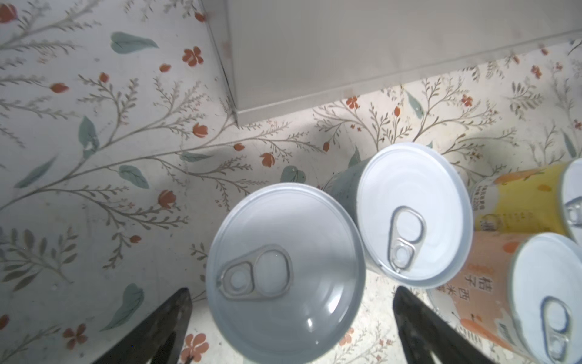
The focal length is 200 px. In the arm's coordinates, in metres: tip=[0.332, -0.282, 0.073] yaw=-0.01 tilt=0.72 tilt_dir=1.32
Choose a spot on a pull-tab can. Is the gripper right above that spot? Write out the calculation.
Pull-tab can: at (285, 273)
Where the gripper would land: (289, 300)
Gap right in the image ≈ -0.002 m
Gap up in the image ≈ 0.011 m
Image right, in the arm's axes = (cos(yaw), sin(yaw)) = (cos(-0.01), sin(-0.01)) = (1.000, -0.010)
Image up, in the arm's axes = (-sin(yaw), cos(yaw)) = (0.010, 1.000)
Move = gap right * image right + gap up * image up = -0.002 * (1.000, -0.010) + 0.011 * (0.010, 1.000) = (-0.002, 0.011) m
Goal = tip + move = (0.332, -0.282) + (-0.002, 0.011) = (0.330, -0.271) m
Distance to move = sqrt((-0.002)^2 + 0.011^2) = 0.011 m
Lined up (within 0.02 m)? 0.011 < 0.02, so yes
